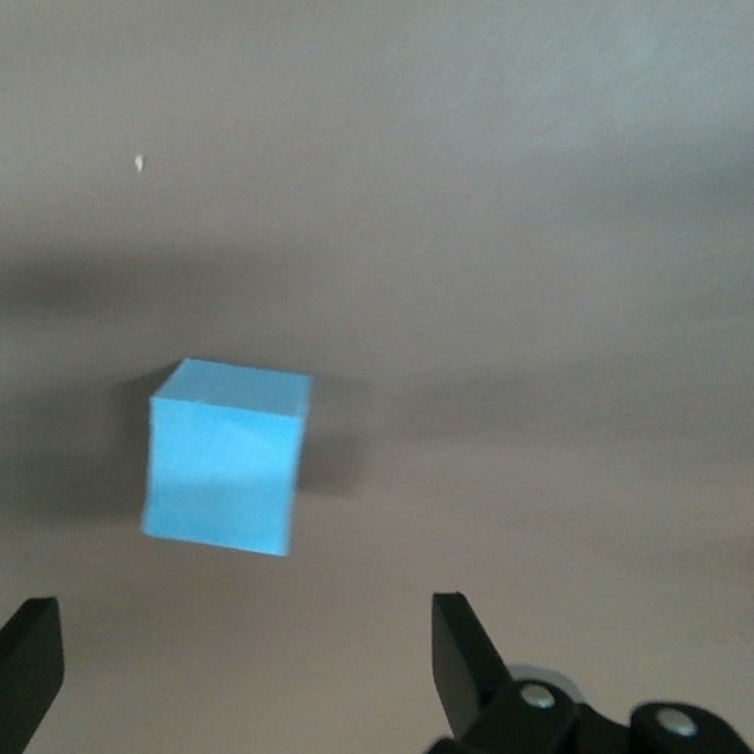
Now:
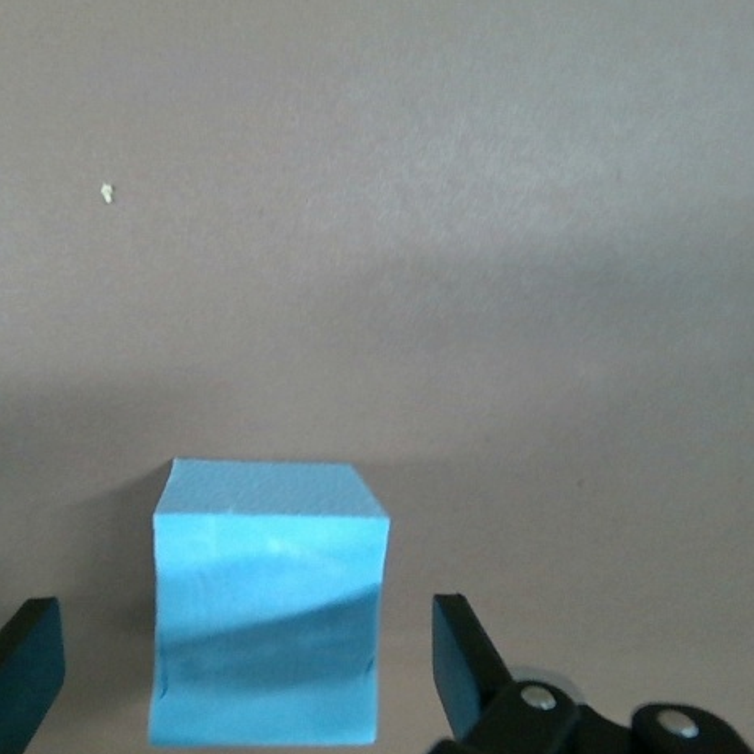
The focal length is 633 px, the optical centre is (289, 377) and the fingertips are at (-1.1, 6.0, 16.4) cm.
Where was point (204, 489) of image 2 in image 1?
[195, 382]
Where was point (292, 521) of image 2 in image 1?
[240, 412]
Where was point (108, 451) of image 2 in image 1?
[139, 348]
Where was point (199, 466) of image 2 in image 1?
[201, 365]
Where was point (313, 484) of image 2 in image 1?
[272, 387]
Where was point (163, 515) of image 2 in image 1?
[156, 396]
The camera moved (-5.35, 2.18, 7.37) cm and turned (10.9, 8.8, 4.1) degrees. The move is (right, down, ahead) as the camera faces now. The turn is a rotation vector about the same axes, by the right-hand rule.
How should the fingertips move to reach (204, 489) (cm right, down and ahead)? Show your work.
Same point in image 1: (195, 382)
Lens distortion: small
Without the rotation = (195, 382) rotated by (-10.9, -8.8, -4.1) degrees = (94, 517)
Disparity in x = 94 - 204 = -110 px
Pixels from centre = 94 - 289 = -195 px
Depth = (focal length × move right - pixels from centre × move ahead) / disparity = (633 × (-5.35) - (-195) × 7.37) / (-110) = (-3386.55 - (-1437.15)) / (-110) = -1949.4 / (-110) = 17.7 cm
Right of the camera = (x - centre x) × depth / focal length = (204 - 289) × 17.7 / 633 = -2.4 cm
Down from the camera = (y - centre y) × depth / focal length = (489 - 377) × 17.7 / 633 = 3.1 cm
Offset = (right, down, depth) - fingertips = (-2.4, 3.1, 17.7) - (-1.1, 6.0, 16.4) = (-1.3, -2.9, 1.3) cm
Would the fingertips close on that exact spot? no
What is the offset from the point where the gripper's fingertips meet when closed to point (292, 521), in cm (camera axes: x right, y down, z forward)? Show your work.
Same point in image 1: (240, 412)
Lens distortion: small
Without the rotation = (240, 412) rotated by (-10.9, -8.8, -4.1) degrees = (144, 545)
Disparity in x = 144 - 292 = -148 px
Pixels from centre = 144 - 289 = -145 px
Depth = (focal length × move right - pixels from centre × move ahead) / disparity = (633 × (-5.35) - (-145) × 7.37) / (-148) = (-3386.55 - (-1068.65)) / (-148) = -2317.9 / (-148) = 15.7 cm
Right of the camera = (x - centre x) × depth / focal length = (292 - 289) × 15.7 / 633 = 0.1 cm
Down from the camera = (y - centre y) × depth / focal length = (521 - 377) × 15.7 / 633 = 3.6 cm
Offset = (right, down, depth) - fingertips = (0.1, 3.6, 15.7) - (-1.1, 6.0, 16.4) = (1.2, -2.4, -0.7) cm
Would the fingertips close on that exact spot? no
